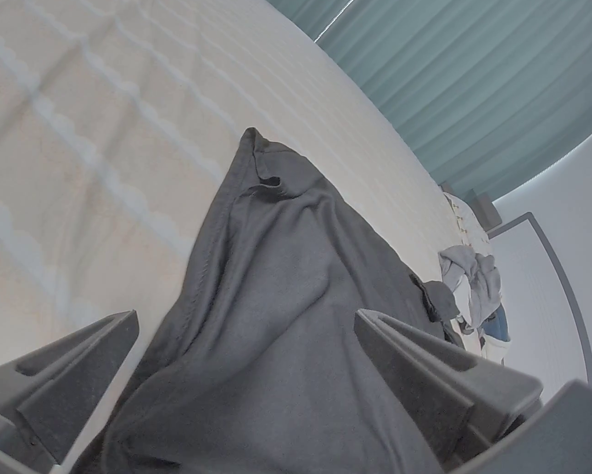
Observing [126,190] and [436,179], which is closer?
[126,190]

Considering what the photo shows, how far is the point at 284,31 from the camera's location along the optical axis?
0.660 m

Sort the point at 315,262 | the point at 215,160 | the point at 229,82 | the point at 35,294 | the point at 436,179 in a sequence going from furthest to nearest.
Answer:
the point at 436,179, the point at 229,82, the point at 315,262, the point at 215,160, the point at 35,294

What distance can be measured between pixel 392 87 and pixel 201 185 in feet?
5.200

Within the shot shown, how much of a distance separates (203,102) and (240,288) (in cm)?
20.3

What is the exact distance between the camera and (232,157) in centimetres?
22.5

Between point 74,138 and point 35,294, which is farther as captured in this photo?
point 74,138

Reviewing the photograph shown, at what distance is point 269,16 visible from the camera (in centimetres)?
66.1

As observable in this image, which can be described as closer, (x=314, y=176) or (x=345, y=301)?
(x=345, y=301)

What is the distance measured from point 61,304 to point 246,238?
138 mm

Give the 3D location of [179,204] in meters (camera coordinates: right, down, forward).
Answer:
(-0.087, -0.023, 0.163)

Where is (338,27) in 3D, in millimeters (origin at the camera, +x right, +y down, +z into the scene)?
(323, -1228, 1122)

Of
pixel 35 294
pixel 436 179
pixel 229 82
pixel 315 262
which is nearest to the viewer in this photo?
pixel 35 294

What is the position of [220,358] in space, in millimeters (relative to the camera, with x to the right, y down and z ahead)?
(-42, 75, 135)

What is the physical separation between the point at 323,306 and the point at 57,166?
24.2 centimetres

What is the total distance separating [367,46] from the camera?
116.7 cm

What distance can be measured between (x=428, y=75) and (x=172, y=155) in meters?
1.650

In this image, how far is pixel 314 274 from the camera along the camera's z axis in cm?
22.8

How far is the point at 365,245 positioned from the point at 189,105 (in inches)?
10.89

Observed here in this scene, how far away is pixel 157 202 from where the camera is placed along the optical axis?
0.150m

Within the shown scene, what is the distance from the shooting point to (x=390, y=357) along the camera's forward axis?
84 millimetres

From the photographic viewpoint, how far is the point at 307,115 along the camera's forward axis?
15.74 inches

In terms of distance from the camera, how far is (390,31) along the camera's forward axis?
1.075 meters
